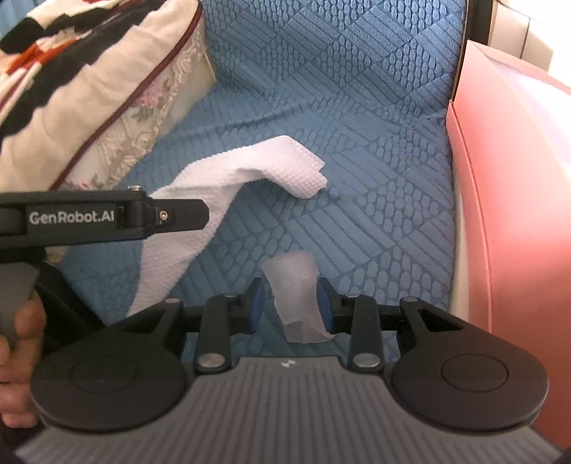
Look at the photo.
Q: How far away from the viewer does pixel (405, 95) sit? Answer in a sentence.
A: The camera sees pixel (405, 95) at a depth of 293 mm.
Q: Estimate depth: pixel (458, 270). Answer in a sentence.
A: Pixel (458, 270) is at a depth of 186 mm.
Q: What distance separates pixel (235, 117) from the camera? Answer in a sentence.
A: The distance from the camera to pixel (235, 117) is 327 mm.
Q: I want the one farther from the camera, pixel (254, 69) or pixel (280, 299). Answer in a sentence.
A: Between pixel (254, 69) and pixel (280, 299), the one lying at greater depth is pixel (254, 69).
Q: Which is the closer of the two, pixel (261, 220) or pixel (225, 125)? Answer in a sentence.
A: Of pixel (261, 220) and pixel (225, 125), the one in front from the camera's view is pixel (261, 220).
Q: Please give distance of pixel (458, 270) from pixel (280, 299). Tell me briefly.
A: Straight-line distance, pixel (458, 270) to pixel (280, 299): 153 mm.
